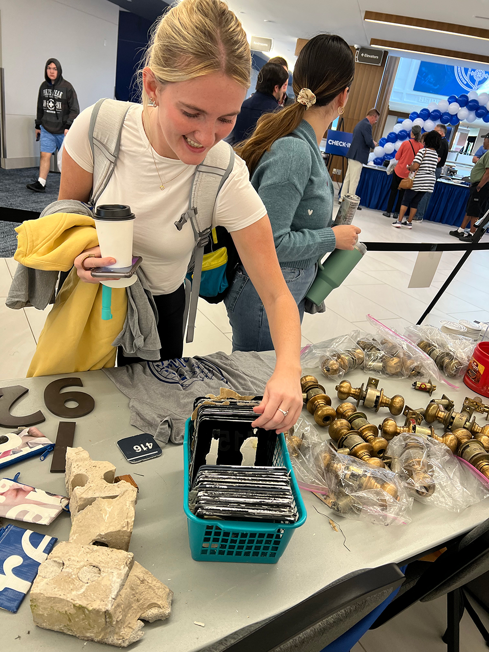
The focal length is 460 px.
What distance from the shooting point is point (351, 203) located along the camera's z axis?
2021 mm

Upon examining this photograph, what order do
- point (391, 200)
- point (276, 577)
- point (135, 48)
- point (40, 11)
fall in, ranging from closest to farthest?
1. point (276, 577)
2. point (40, 11)
3. point (391, 200)
4. point (135, 48)

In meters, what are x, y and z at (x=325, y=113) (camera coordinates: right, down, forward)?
(0.31, -0.81, 1.75)

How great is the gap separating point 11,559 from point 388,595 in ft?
2.20

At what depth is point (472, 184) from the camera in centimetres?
905

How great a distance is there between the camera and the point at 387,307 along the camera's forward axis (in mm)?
5016

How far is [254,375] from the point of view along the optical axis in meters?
1.60

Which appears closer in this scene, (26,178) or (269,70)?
(269,70)

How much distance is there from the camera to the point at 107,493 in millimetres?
941

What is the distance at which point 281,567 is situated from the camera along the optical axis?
0.95m

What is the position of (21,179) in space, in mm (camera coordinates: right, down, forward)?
(-3625, -2374, 7465)

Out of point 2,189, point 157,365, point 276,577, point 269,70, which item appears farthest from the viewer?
point 2,189

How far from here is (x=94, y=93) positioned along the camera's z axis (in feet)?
35.5

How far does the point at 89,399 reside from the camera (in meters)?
1.32

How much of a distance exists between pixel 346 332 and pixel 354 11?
26.3ft

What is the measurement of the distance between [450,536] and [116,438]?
87cm

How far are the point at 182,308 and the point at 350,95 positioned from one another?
41.2 feet

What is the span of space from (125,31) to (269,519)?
13.8m

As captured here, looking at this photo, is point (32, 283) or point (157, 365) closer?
point (32, 283)

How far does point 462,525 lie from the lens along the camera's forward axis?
1164 millimetres

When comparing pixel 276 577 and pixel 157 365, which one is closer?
pixel 276 577

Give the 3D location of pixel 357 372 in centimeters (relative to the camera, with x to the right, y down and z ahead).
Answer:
(44, 18, 178)

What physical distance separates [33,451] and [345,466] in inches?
30.1
